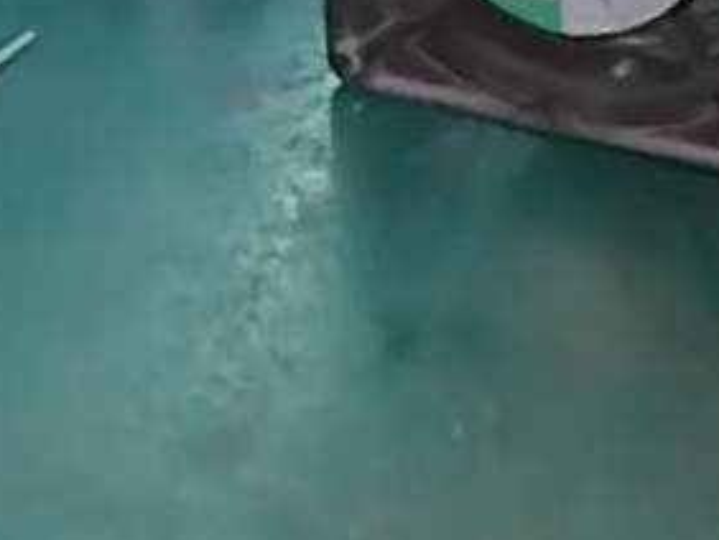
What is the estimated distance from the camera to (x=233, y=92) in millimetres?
413

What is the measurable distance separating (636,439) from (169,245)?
112 millimetres

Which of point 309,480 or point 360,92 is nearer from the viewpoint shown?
point 309,480

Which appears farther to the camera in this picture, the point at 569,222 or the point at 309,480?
the point at 569,222

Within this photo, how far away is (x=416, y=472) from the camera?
0.319 m

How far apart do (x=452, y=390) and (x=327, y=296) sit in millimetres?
37

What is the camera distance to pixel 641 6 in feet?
1.193

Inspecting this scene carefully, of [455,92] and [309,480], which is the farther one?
[455,92]

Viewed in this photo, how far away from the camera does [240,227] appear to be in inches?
14.76

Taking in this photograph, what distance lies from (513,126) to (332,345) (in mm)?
89

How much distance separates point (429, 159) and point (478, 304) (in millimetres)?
54

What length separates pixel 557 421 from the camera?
0.330 meters

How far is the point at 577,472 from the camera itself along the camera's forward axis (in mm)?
321

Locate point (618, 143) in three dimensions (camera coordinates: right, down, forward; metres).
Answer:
(0.061, -0.030, 0.396)

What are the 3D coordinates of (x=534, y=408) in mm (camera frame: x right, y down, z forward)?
(34, 28, 333)

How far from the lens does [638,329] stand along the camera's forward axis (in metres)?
0.352

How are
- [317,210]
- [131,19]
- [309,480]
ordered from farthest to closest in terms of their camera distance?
[131,19]
[317,210]
[309,480]

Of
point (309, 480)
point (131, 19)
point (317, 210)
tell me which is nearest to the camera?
point (309, 480)

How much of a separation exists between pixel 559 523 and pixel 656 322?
6.2 centimetres

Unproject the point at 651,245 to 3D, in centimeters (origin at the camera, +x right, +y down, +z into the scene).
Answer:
(6.5, -0.6, 37.3)

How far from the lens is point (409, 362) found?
0.341 meters

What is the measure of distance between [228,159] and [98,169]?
0.106 feet

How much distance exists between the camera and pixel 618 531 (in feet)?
1.011
